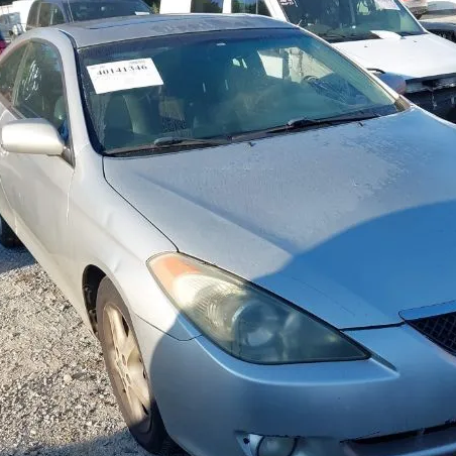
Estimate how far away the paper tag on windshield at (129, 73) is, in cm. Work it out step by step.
Edge pixels: (90, 80), (157, 70)
Real span ≈ 32.3 cm
Apparent span = sqrt((157 - 90)^2 + (80 - 70)^2) = 68 px
Focal length ≈ 720 px
Depth = focal length * real span / apparent span = 720 * 32.3 / 68 = 342.0 cm
